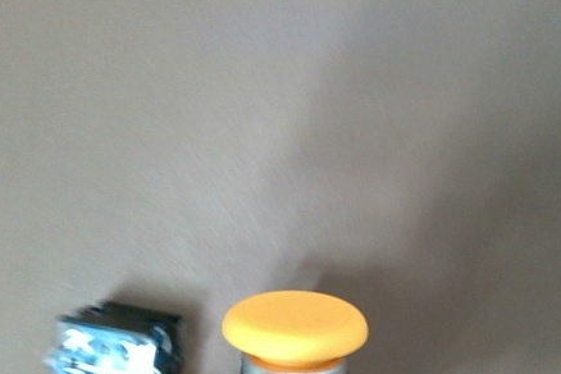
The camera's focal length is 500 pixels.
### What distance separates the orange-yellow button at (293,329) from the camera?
It's 12.2 centimeters away.

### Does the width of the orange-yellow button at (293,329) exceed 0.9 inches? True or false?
True.

